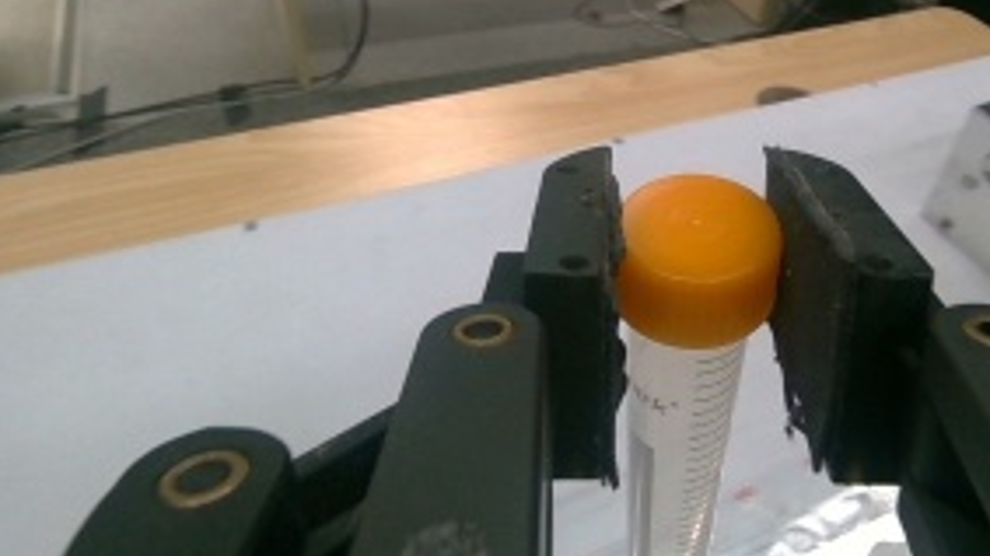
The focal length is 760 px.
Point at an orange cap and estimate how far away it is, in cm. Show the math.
Location: (697, 257)
Opposite edges: (692, 349), (708, 174)
Apparent span = √((708 − 692)² + (349 − 174)²) = 176 px
Real span ≈ 2.1 cm
Distance from the camera = focal length × real span / apparent span = 760 × 2.1 / 176 = 9.1 cm
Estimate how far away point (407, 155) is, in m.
0.442
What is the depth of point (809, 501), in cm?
20.9
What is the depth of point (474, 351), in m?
0.065
